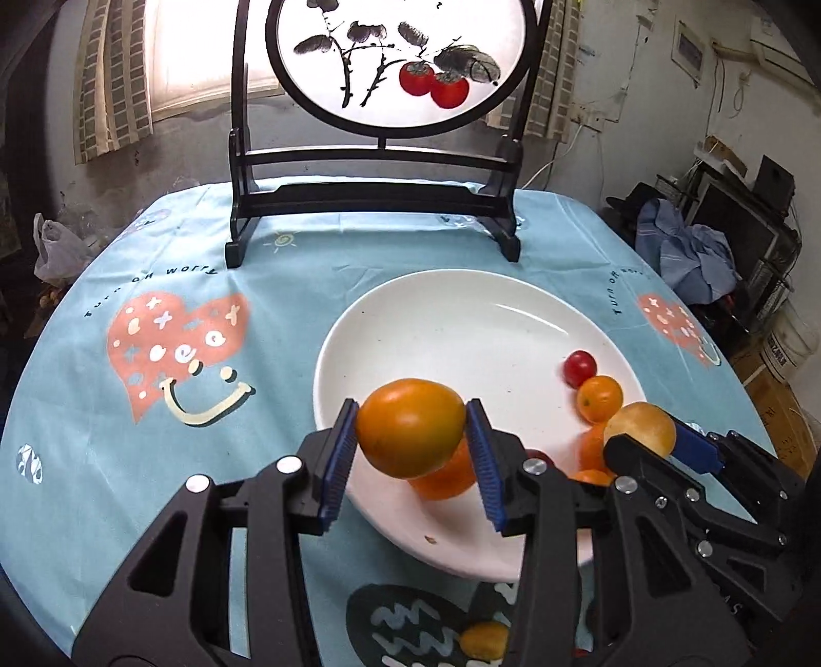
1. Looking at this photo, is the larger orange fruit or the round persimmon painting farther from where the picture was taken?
The round persimmon painting
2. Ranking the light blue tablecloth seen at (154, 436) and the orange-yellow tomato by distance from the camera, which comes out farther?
The light blue tablecloth
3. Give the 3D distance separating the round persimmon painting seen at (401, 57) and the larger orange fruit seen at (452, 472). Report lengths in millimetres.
~386 millimeters
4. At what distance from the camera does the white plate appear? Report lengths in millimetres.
~277 millimeters
